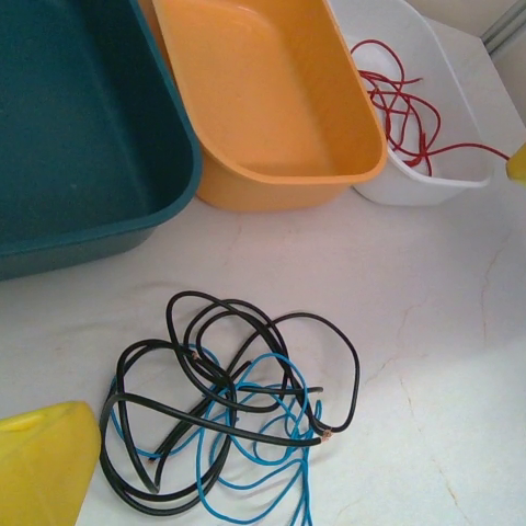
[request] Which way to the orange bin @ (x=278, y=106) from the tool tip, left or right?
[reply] left
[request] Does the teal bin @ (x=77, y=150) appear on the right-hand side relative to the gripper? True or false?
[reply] false
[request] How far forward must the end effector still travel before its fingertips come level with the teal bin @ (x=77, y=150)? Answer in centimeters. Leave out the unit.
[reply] 21.0
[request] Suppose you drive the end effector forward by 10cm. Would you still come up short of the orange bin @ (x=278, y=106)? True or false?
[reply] true
